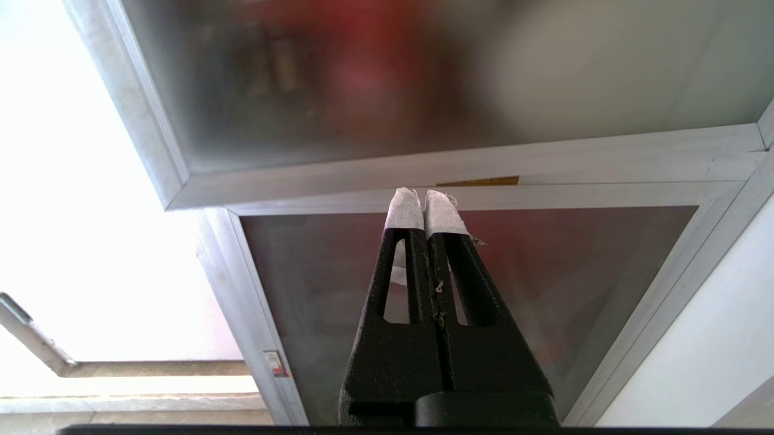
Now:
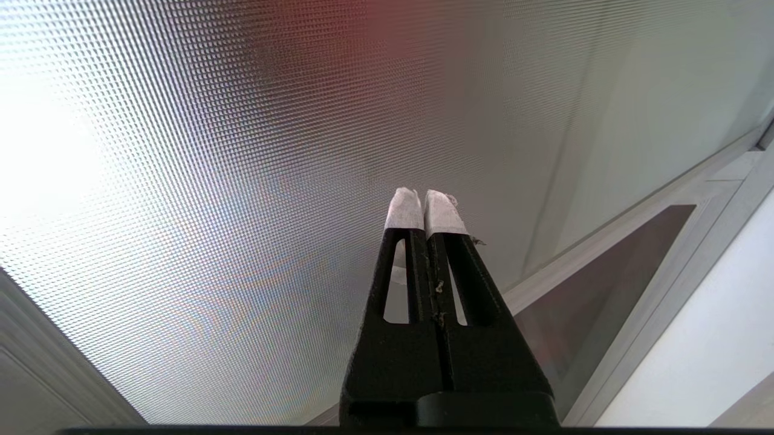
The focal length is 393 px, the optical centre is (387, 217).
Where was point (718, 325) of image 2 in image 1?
[719, 327]
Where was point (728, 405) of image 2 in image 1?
[729, 407]
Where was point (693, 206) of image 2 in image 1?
[695, 207]
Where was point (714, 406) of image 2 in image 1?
[715, 409]
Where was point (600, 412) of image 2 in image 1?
[600, 412]
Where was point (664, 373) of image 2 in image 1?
[665, 374]
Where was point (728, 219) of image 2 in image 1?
[730, 220]
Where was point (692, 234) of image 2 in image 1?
[694, 235]
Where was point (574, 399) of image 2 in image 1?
[574, 398]
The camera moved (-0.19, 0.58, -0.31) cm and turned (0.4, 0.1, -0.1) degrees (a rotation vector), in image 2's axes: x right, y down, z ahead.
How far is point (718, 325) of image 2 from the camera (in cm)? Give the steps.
In image 1: (719, 327)
Lens distortion: small
Without the rotation = (719, 327) rotated by (-0.4, -0.1, 0.1) degrees = (718, 330)
Disparity in y = 330 - 325 = 5 px, too small to triangulate
Depth by eye ≈ 52.4 cm
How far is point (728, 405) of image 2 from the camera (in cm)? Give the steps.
In image 1: (729, 407)
Lens distortion: small
Without the rotation = (729, 407) rotated by (-0.4, -0.1, 0.1) degrees = (729, 411)
Disparity in y = 411 - 405 = 6 px, too small to triangulate
Depth by eye ≈ 51.1 cm
